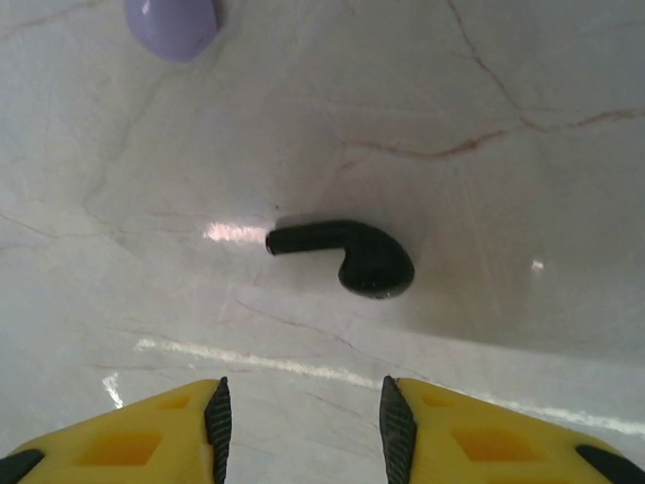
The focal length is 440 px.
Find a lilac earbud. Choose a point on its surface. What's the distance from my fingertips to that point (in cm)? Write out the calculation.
Where the fingertips would meet: pixel (304, 401), depth ≈ 9.3 cm
Lilac earbud: pixel (170, 9), depth ≈ 7.5 cm
Forward = object depth - fingertip depth = 7.5 - 9.3 = -1.8 cm
Right of the fingertips ≈ -2.3 cm
Down from the fingertips ≈ -7.4 cm
Distance = √(forward² + right² + down²) = √((-1.8)² + (-2.3)² + (-7.4)²) = 8.0 cm
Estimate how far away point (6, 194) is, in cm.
12.4
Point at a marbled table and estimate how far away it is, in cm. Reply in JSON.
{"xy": [528, 98], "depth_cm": 7.6}
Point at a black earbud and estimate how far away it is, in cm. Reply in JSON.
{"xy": [348, 258], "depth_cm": 10.0}
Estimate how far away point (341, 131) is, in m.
0.088
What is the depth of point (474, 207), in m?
0.087
